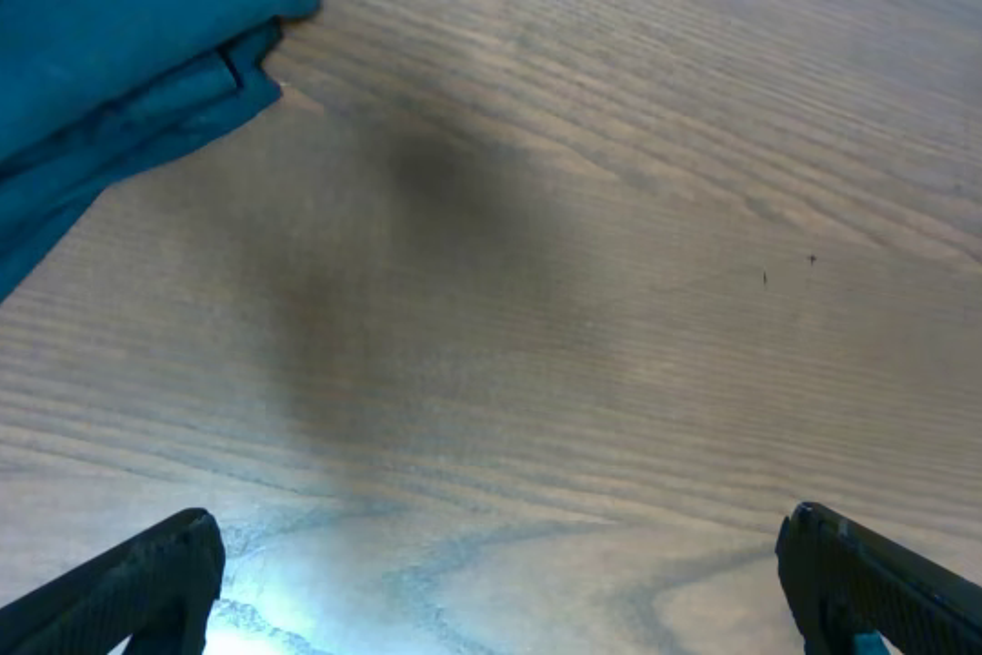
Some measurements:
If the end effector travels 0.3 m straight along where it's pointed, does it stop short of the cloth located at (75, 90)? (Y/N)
N
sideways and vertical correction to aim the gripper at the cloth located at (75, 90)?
Left: 0.153 m; up: 0.057 m
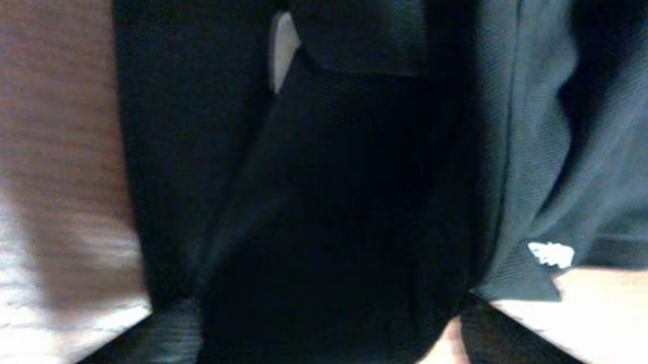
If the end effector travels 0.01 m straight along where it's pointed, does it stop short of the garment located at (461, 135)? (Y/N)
Y
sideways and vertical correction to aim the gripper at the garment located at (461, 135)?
Right: 0.040 m; up: 0.040 m
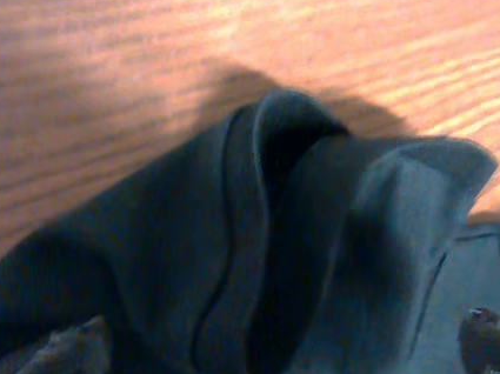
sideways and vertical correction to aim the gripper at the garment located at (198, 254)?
Left: 0.022 m; up: 0.013 m
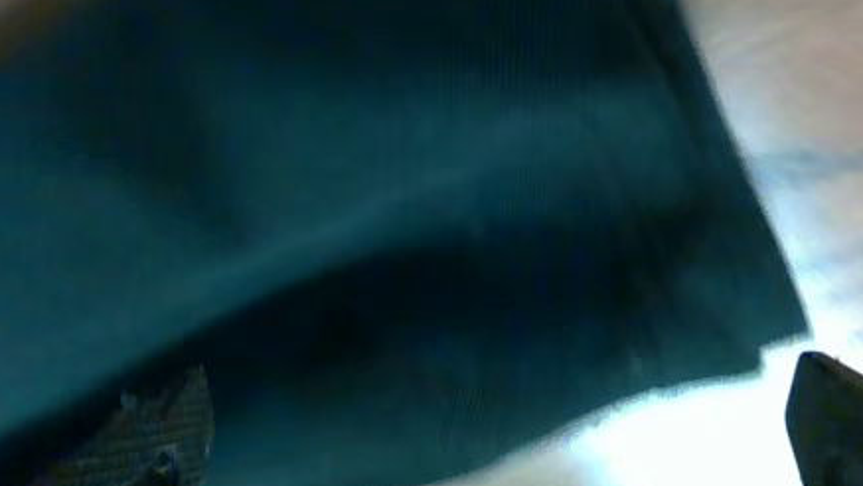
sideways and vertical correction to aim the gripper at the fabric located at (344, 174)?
Left: 0.028 m; up: 0.022 m
